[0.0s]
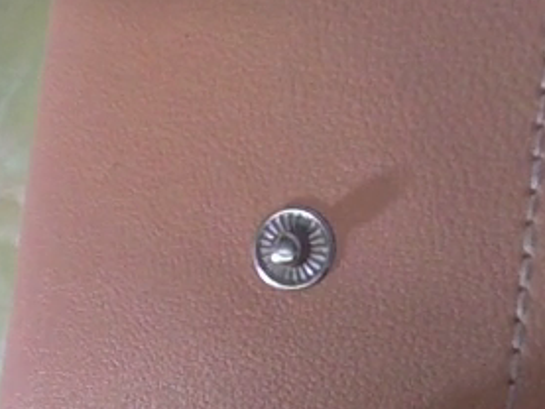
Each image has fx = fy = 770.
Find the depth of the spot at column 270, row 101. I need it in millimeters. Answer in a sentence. Seen from the camera, the spot at column 270, row 101 lies at a depth of 94 mm.
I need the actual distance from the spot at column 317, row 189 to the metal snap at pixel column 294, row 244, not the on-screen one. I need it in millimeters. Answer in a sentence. Taking depth into account, the spot at column 317, row 189 and the metal snap at pixel column 294, row 244 are 7 mm apart.
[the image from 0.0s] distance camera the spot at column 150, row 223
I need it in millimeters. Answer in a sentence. The spot at column 150, row 223 has a depth from the camera of 100 mm.
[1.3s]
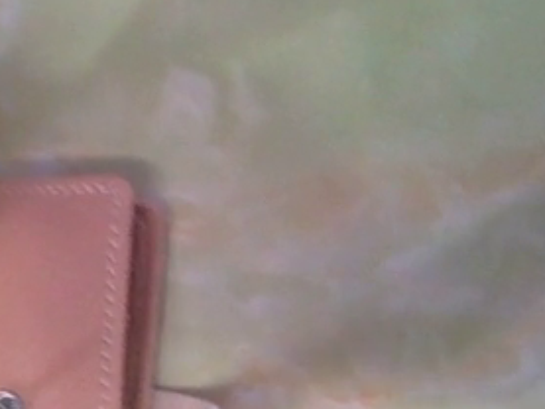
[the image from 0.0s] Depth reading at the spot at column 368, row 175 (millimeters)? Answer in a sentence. The distance between the camera and the spot at column 368, row 175 comes out to 88 mm.
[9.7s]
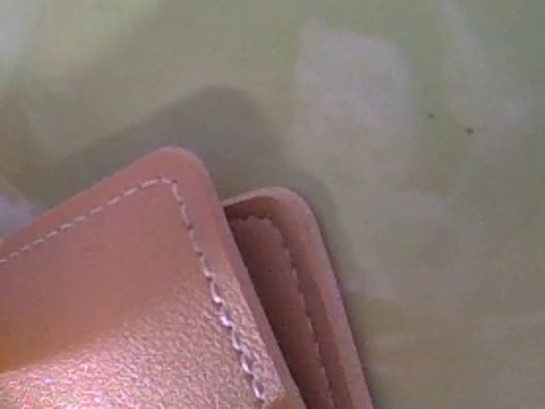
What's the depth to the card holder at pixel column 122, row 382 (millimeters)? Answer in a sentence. Seen from the camera, the card holder at pixel column 122, row 382 lies at a depth of 97 mm.
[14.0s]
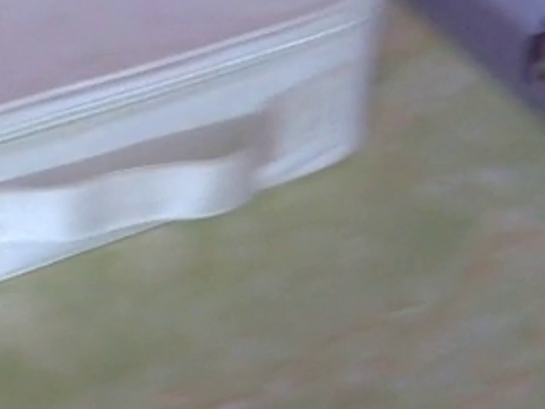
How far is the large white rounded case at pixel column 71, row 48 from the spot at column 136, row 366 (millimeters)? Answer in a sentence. The straight-line distance between the large white rounded case at pixel column 71, row 48 and the spot at column 136, row 366 is 130 mm.
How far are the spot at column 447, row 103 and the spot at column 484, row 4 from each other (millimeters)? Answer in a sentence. As the crow flies, the spot at column 447, row 103 to the spot at column 484, row 4 is 126 mm.
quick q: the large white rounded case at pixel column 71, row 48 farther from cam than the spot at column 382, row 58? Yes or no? No
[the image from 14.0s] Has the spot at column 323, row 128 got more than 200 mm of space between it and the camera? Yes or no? Yes
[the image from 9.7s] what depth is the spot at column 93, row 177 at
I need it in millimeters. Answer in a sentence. Looking through the camera, the spot at column 93, row 177 is about 103 mm away.
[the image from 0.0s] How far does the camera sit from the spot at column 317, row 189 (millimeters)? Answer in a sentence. The spot at column 317, row 189 appears at a camera distance of 90 mm.
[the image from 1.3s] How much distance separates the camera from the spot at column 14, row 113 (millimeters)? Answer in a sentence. In camera coordinates, the spot at column 14, row 113 has a depth of 180 mm.
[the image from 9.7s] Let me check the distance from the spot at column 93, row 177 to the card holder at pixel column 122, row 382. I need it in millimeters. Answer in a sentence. distance from the spot at column 93, row 177 to the card holder at pixel column 122, row 382 is roughly 28 mm
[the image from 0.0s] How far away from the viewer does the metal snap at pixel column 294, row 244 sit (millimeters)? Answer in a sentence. The metal snap at pixel column 294, row 244 appears at a camera distance of 90 mm.
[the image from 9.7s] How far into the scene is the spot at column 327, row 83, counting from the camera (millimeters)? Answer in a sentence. The camera depth at the spot at column 327, row 83 is 84 mm.
